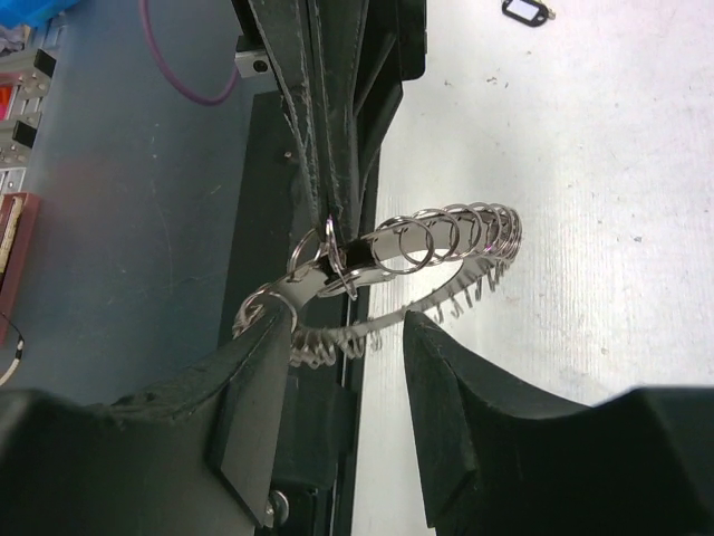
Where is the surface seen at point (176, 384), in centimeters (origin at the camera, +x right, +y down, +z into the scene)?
(-3.4, 2.3, 8.4)

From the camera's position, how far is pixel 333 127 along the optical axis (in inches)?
5.08

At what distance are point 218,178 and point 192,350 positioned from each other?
196 mm

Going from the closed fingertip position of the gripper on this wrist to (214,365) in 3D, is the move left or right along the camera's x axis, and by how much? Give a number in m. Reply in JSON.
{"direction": "left", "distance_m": 0.027}

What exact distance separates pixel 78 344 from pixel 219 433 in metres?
0.538

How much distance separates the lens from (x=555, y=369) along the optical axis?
1.126ft

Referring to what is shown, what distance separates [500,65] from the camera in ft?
1.398

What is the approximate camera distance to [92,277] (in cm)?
53.2

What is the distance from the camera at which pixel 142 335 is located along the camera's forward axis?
0.484m

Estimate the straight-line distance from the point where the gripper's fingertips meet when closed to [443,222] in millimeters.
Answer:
47

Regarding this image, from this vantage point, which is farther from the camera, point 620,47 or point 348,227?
point 620,47

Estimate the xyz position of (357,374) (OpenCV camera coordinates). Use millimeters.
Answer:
(3, 97, 396)

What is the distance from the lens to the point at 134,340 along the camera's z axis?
1.595ft

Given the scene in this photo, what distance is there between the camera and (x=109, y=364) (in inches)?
19.26

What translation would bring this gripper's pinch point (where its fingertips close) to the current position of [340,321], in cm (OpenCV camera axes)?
(-1.0, 3.2, 26.3)

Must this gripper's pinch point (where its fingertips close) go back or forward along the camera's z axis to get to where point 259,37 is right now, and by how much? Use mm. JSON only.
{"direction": "forward", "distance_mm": 28}

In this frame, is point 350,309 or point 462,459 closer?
point 462,459

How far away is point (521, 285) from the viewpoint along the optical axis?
36.8cm

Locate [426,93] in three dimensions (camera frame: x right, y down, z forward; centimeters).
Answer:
(7.3, -17.6, 44.5)

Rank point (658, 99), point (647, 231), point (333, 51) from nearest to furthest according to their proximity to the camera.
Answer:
point (333, 51)
point (647, 231)
point (658, 99)

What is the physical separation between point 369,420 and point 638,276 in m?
0.247

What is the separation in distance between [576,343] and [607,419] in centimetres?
34.4

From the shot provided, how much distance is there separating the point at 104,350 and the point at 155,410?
508mm

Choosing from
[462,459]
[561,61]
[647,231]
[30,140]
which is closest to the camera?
[462,459]

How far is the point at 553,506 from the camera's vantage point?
0.158 feet

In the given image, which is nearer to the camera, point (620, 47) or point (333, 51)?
point (333, 51)

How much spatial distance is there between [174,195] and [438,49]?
1.117ft
